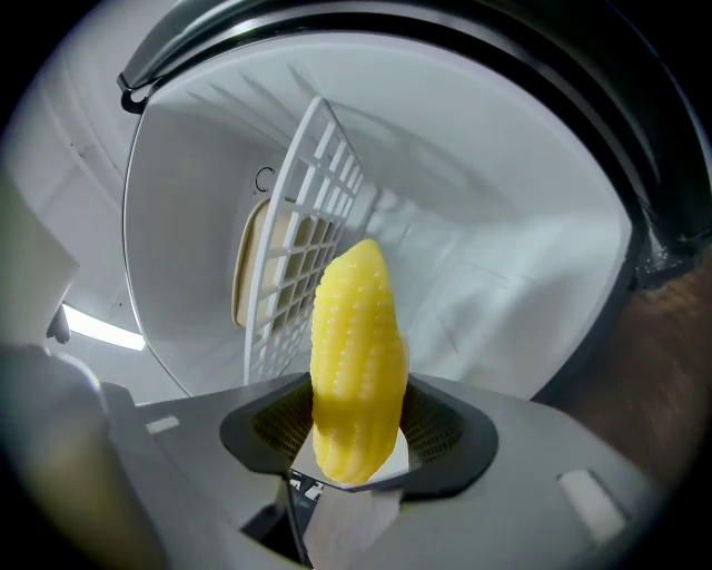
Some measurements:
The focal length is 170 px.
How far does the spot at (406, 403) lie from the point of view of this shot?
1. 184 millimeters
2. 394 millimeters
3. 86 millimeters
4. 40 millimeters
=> 3
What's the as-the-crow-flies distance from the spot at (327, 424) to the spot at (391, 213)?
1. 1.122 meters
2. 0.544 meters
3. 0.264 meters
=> 3
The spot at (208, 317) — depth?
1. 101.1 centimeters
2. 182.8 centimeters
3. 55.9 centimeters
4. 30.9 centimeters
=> 4
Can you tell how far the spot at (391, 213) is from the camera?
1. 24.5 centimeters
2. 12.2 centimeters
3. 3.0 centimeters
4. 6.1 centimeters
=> 1
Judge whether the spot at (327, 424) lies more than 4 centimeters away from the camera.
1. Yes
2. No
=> 1
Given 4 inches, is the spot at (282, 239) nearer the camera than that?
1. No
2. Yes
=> 1
